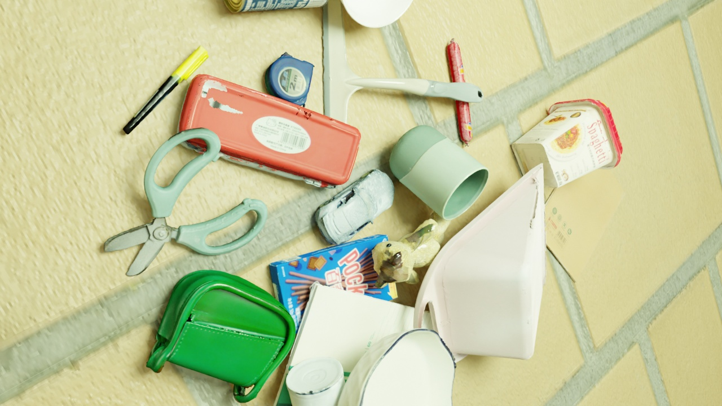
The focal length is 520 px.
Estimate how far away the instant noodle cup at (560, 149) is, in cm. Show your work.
Opposite edges: (516, 160), (614, 124)
Actual span ≈ 16.1 cm
Span in pixels = √((614 - 516)² + (160 - 124)²) = 104 px
Distance = focal length × actual span / span in pixels = 520 × 16.1 / 104 = 80.5 cm
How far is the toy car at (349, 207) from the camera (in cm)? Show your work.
Opposite edges: (320, 232), (392, 182)
Actual span ≈ 11.0 cm
Span in pixels = √((392 - 320)² + (232 - 182)²) = 88 px
Distance = focal length × actual span / span in pixels = 520 × 11.0 / 88 = 65.0 cm
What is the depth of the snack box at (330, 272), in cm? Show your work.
Opposite edges: (269, 271), (388, 239)
Actual span ≈ 15.0 cm
Span in pixels = √((388 - 269)² + (271 - 239)²) = 123 px
Distance = focal length × actual span / span in pixels = 520 × 15.0 / 123 = 63.4 cm
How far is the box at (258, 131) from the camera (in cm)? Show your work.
Opposite edges: (183, 106), (354, 163)
Actual span ≈ 20.4 cm
Span in pixels = √((354 - 183)² + (163 - 106)²) = 180 px
Distance = focal length × actual span / span in pixels = 520 × 20.4 / 180 = 58.9 cm
